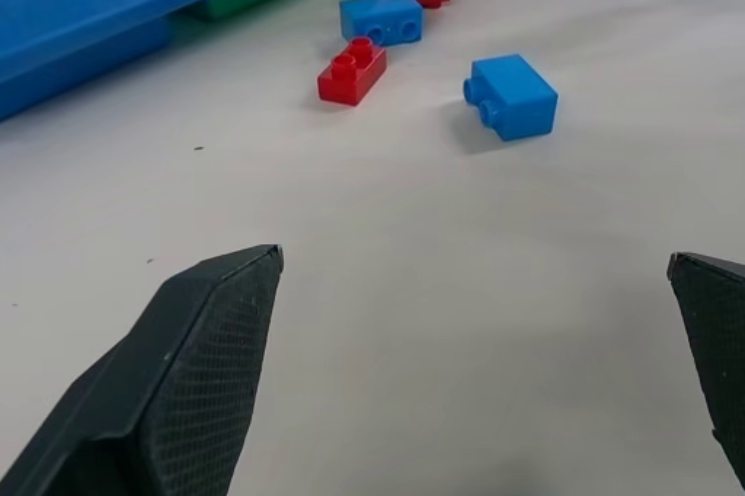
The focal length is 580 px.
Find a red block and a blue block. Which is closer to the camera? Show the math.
Red block: pixel (355, 70), depth ≈ 22.1 cm
Blue block: pixel (517, 104), depth ≈ 19.5 cm
Depths: 19.5 < 22.1
Closer to the camera: blue block
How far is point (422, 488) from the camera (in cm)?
11.1
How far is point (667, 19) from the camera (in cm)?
28.0
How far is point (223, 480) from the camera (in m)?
0.07
